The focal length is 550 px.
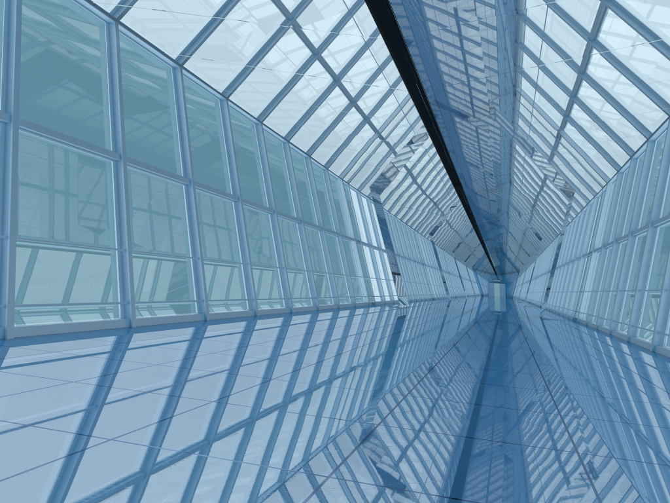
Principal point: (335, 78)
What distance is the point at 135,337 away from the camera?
610 cm

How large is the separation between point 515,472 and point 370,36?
5.01 meters

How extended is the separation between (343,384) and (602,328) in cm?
1198

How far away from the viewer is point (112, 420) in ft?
9.05

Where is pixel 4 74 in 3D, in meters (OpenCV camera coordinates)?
(-3.88, -0.05, 6.50)

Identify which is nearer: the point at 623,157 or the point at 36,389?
the point at 36,389

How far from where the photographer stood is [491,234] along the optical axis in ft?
99.5

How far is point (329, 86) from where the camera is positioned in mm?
9483

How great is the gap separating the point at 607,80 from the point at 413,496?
8421 millimetres

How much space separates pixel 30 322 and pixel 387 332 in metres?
40.7

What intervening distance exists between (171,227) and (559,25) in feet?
113

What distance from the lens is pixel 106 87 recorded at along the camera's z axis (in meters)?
46.2

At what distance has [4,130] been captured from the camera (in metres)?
6.24

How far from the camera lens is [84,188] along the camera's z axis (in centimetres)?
4242

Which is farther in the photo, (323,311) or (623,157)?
(623,157)

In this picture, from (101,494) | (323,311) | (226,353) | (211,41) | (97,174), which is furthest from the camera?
(97,174)

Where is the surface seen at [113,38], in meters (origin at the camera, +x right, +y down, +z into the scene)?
(-3.56, -0.64, 8.91)

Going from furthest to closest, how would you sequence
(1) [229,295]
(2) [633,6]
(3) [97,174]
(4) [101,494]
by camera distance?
(3) [97,174] > (1) [229,295] > (2) [633,6] > (4) [101,494]

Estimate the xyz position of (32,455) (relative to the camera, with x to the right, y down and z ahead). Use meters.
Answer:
(-1.20, 1.49, 2.19)

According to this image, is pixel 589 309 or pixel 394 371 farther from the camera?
pixel 589 309

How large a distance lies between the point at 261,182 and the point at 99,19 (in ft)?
80.8

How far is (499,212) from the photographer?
22.4m

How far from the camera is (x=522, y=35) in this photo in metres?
7.14
